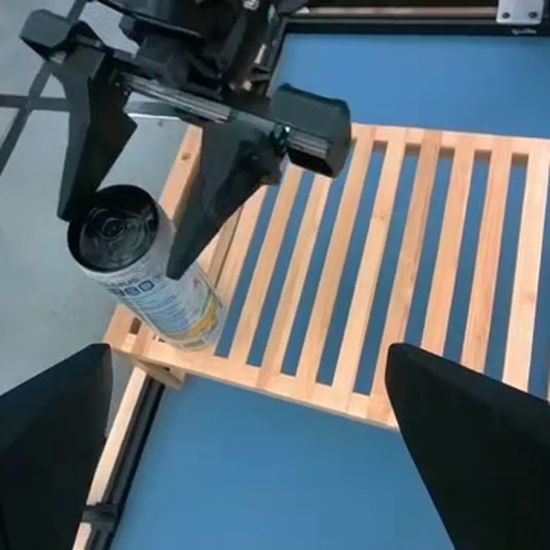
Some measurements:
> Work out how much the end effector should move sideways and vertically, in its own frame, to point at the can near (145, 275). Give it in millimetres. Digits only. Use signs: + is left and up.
[44, -41]
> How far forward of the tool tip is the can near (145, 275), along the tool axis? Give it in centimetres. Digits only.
17.5
